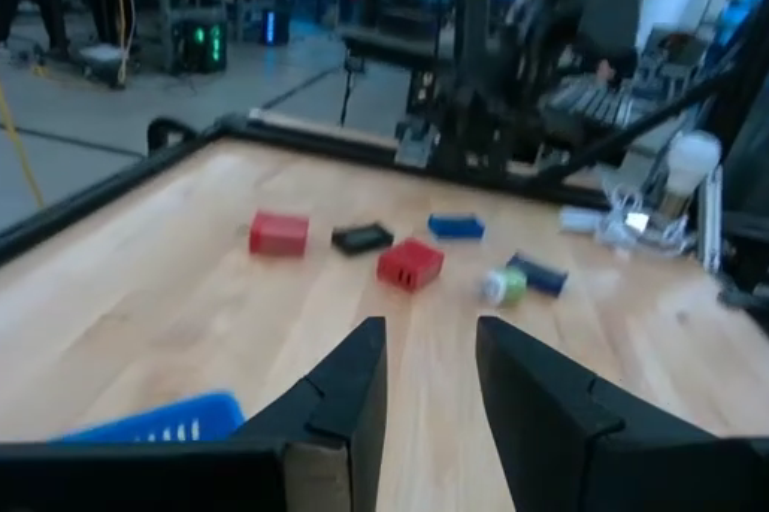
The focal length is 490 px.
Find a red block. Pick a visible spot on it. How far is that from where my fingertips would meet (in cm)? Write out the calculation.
Where the fingertips would meet: pixel (429, 332), depth ≈ 11.0 cm
Red block: pixel (412, 260), depth ≈ 48.0 cm
Forward = object depth - fingertip depth = 48.0 - 11.0 = 37.0 cm
Right of the fingertips ≈ 1.8 cm
Down from the fingertips ≈ -0.7 cm
Distance = sqrt(forward^2 + right^2 + down^2) = sqrt(37.0^2 + 1.8^2 + (-0.7)^2) = 37.1 cm
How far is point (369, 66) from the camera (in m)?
1.232
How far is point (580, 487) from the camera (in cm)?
6.1
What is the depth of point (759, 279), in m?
0.746
